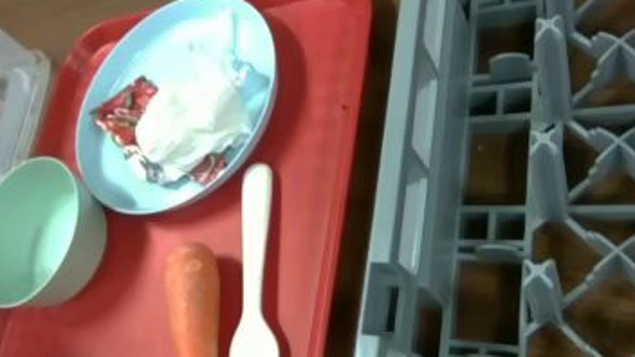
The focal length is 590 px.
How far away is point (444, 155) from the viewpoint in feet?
1.02

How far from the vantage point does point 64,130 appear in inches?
19.88

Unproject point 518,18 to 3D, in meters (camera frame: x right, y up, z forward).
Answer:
(0.112, 0.090, 0.357)

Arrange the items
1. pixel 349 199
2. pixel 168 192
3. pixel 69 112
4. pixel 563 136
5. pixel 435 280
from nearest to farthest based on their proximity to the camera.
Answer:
pixel 435 280
pixel 563 136
pixel 349 199
pixel 168 192
pixel 69 112

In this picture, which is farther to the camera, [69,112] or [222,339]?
[69,112]

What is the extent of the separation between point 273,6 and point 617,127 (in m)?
0.25

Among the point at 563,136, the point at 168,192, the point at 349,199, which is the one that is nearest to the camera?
the point at 563,136

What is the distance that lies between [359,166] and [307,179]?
3.5cm

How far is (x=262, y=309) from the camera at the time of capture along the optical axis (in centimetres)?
35.5

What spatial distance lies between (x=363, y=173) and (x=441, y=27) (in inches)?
3.94

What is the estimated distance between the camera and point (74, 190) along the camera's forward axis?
1.444 ft

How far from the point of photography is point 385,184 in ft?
0.82

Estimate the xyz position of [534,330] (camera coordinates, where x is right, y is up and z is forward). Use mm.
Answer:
(102, -73, 286)

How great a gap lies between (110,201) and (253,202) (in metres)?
0.12

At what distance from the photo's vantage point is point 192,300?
34.5cm

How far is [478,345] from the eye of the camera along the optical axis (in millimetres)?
289

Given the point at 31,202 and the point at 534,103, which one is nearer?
the point at 534,103

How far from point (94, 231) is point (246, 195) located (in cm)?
12.2

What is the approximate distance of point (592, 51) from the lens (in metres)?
0.33

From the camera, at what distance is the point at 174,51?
0.47m

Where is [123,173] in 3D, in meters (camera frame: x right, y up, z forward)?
(-0.153, 0.004, 0.447)

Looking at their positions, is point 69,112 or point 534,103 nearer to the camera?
point 534,103

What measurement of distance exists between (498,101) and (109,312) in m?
0.29
